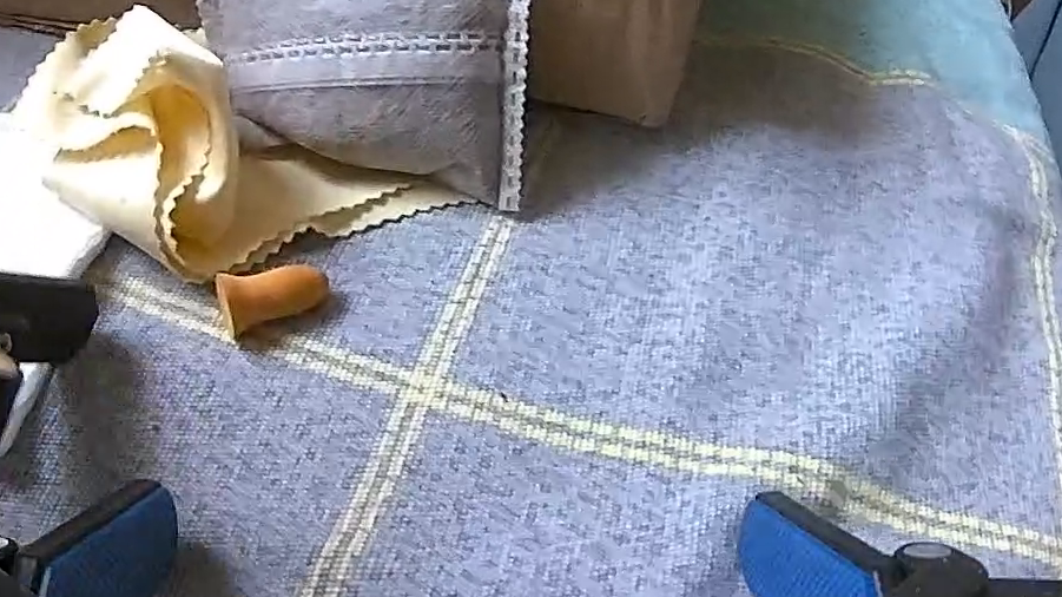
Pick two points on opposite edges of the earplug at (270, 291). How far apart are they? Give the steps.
True span ≈ 2.4 cm
Opposite edges: (219, 310), (323, 273)
Span in pixels = √((323 − 219)² + (310 − 273)²) = 110 px
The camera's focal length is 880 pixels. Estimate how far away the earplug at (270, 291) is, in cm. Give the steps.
Depth = focal length × true span ÷ span in pixels = 880 × 2.4 ÷ 110 = 19.2 cm
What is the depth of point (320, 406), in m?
0.174
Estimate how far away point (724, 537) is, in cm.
15.2
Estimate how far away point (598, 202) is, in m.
0.215
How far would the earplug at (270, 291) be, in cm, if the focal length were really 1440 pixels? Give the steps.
Depth = focal length × true span ÷ span in pixels = 1440 × 2.4 ÷ 110 = 31.4 cm
